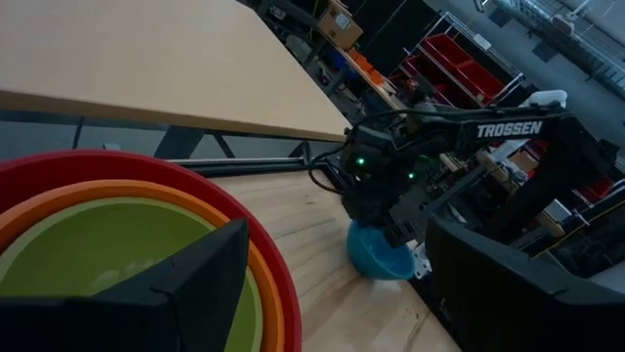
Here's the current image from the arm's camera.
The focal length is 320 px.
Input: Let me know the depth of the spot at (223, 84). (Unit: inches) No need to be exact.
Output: 26in
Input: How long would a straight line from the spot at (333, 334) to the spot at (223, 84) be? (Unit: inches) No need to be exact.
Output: 20in
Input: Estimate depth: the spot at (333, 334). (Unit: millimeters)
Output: 443mm
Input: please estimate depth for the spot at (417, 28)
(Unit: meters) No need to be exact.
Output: 3.68m
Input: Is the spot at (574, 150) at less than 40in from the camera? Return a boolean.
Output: true
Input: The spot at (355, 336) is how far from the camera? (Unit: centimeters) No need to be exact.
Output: 47cm
